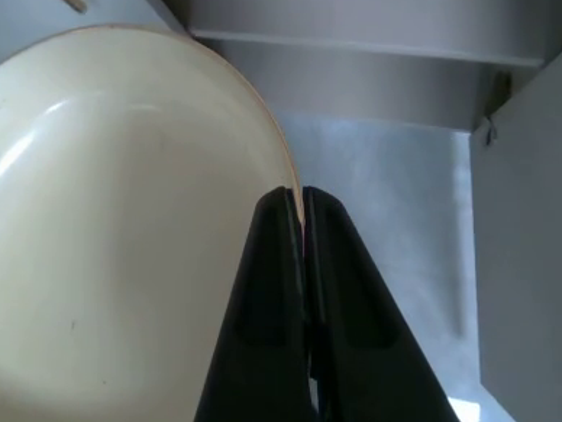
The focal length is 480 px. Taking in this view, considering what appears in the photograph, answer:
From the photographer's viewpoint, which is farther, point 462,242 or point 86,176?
point 462,242

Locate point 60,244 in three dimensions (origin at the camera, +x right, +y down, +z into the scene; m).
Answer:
(-0.078, 0.012, 0.164)

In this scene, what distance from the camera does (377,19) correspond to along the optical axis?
50.1cm

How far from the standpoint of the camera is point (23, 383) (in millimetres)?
153

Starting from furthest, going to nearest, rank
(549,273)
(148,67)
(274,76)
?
(274,76) > (549,273) > (148,67)

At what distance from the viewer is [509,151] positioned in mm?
562

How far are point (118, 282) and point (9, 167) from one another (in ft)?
0.18

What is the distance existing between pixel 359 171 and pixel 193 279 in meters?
0.76

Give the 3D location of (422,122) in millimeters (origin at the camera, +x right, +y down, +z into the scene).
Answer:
(219, -138, 750)

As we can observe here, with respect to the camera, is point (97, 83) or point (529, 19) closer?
point (97, 83)

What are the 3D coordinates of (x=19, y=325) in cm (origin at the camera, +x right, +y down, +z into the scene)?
(-8.9, 3.9, 15.8)

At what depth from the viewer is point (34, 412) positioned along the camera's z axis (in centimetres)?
15.0

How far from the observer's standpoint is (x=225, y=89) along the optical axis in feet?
0.48

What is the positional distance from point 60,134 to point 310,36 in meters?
0.40

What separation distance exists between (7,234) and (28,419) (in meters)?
0.06

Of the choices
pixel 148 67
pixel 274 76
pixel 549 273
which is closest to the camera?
pixel 148 67

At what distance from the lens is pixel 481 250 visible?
692 mm

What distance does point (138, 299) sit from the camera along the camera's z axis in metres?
0.16

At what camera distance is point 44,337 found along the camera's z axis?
0.519ft

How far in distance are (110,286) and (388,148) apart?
776 millimetres

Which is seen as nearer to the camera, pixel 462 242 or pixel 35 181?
pixel 35 181

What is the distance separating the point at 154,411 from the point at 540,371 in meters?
0.46

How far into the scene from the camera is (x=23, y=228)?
16.3 cm
